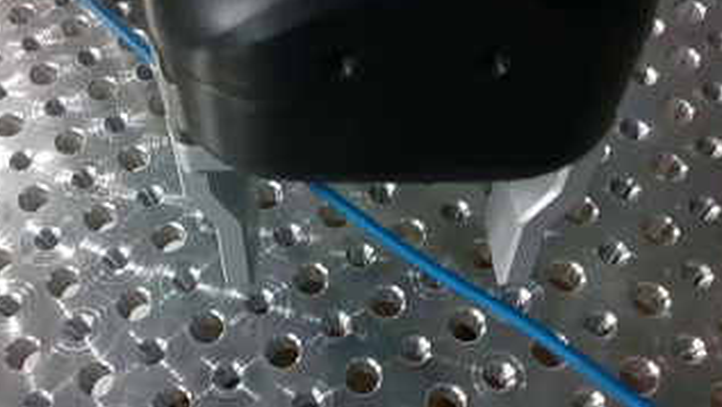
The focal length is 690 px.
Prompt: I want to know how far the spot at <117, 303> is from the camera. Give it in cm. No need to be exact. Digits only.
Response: 17

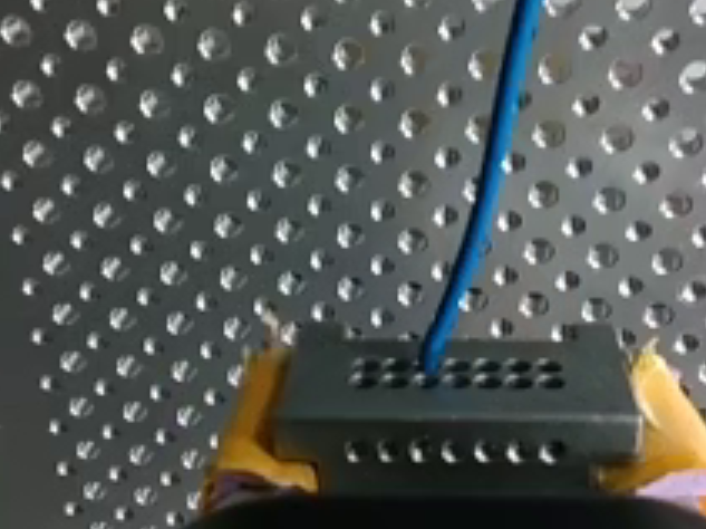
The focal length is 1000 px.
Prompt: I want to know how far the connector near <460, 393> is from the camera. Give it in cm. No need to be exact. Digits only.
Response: 12

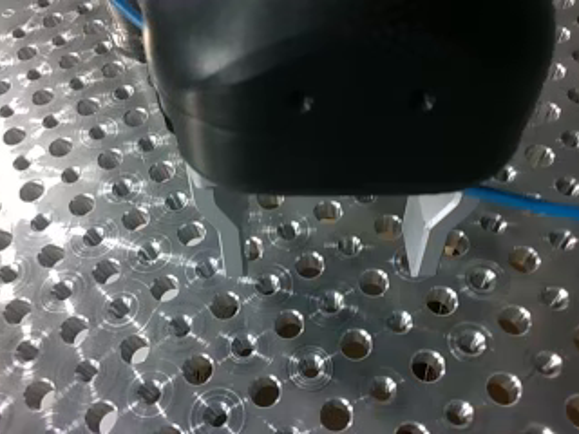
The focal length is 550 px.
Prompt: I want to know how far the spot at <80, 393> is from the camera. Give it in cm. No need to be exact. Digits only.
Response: 15

